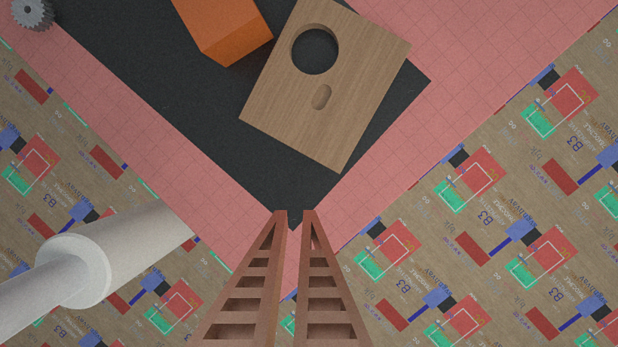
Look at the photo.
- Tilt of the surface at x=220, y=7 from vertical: 90 deg
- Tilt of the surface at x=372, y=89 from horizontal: 0 deg
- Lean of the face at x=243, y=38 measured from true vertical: 0 deg
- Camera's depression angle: 81 deg
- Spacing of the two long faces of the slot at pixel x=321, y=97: 1.5 centimetres
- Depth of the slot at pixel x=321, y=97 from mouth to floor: 0.5 centimetres
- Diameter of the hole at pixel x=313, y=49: 4.9 centimetres
